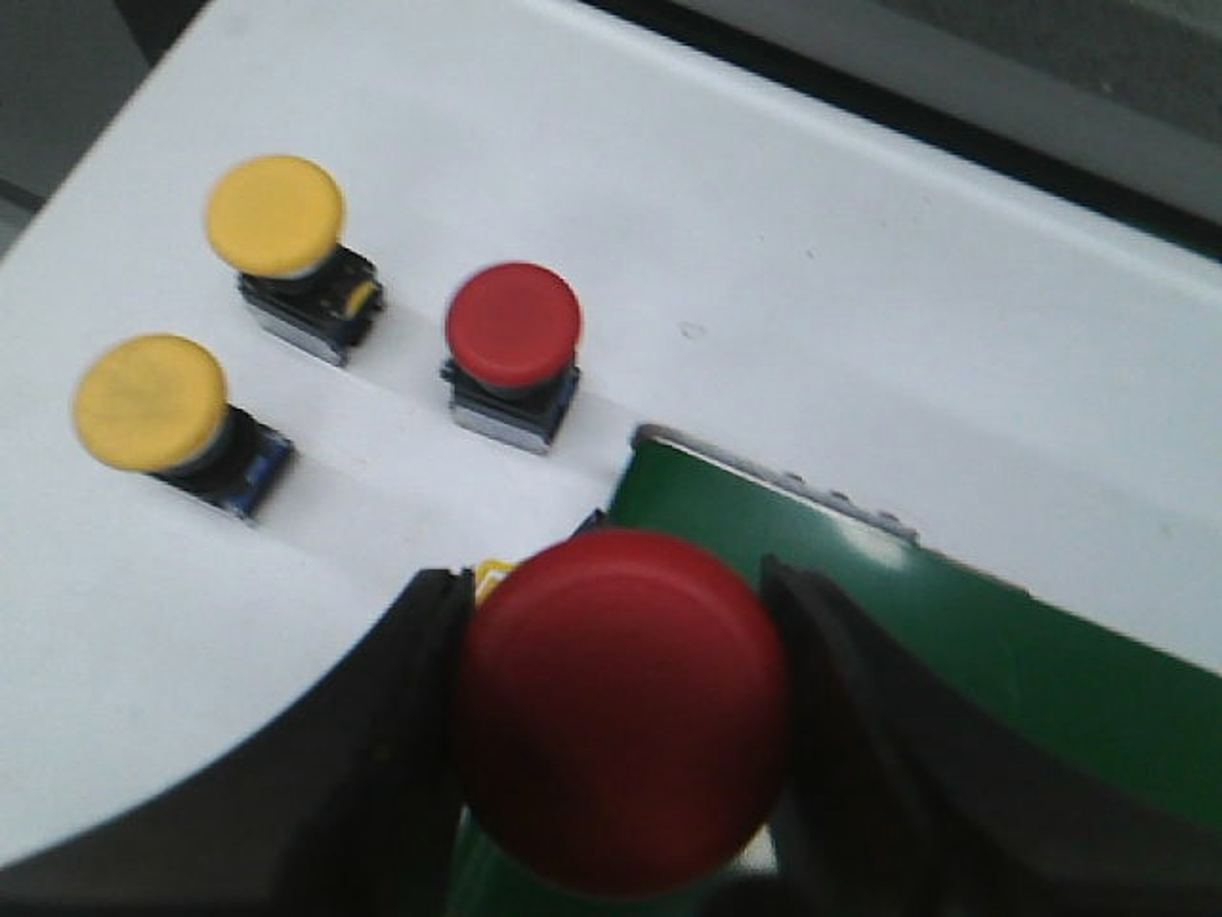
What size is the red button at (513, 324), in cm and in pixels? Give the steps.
Actual size ≈ 3.5 cm
Opposite edges: (451, 309), (575, 340)
Size in the image = √((575 − 451)² + (340 − 309)²) = 128 px
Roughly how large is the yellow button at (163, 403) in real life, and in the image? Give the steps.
Actual size ≈ 3.8 cm
Opposite edges: (75, 403), (226, 403)
Size in the image = 226 − 75 = 151 px
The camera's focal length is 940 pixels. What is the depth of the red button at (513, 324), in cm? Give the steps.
Distance from the camera = focal length × actual size / size in the image = 940 × 3.5 / 128 = 25.7 cm
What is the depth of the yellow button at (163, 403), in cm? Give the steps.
Distance from the camera = focal length × actual size / size in the image = 940 × 3.8 / 151 = 23.7 cm
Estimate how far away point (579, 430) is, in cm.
32.9
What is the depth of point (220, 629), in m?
0.300
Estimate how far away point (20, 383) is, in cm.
32.2
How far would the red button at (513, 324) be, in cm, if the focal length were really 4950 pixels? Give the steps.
Distance from the camera = focal length × actual size / size in the image = 4950 × 3.5 / 128 = 135.4 cm
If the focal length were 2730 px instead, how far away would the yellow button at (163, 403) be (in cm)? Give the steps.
Distance from the camera = focal length × actual size / size in the image = 2730 × 3.8 / 151 = 68.7 cm
